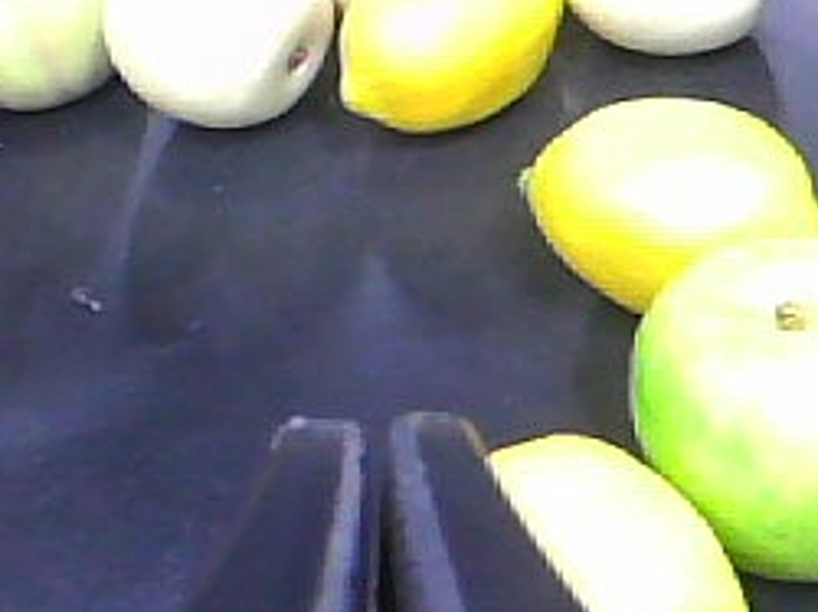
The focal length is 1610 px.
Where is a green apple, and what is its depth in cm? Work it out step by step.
Position in the image: (803, 368)
Edges: (806, 240), (806, 577)
Size in the image = 577 - 240 = 337 px
Physical size ≈ 8.0 cm
Depth = focal length × physical size / size in the image = 1610 × 8.0 / 337 = 38.2 cm
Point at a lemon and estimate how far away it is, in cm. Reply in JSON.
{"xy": [626, 544], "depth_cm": 35.5}
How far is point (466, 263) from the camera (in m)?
0.529
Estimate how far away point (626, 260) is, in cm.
45.8
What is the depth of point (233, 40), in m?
0.584
